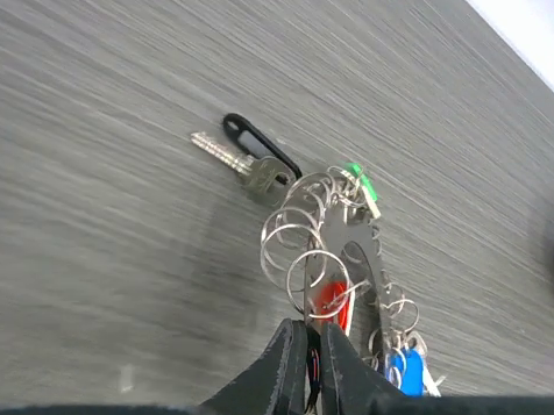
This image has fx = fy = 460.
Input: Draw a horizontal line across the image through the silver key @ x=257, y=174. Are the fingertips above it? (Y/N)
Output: N
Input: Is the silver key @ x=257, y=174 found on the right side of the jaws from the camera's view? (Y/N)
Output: N
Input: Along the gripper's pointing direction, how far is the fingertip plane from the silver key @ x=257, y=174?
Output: about 11.0 cm
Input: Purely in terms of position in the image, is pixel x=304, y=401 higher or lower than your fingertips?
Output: lower
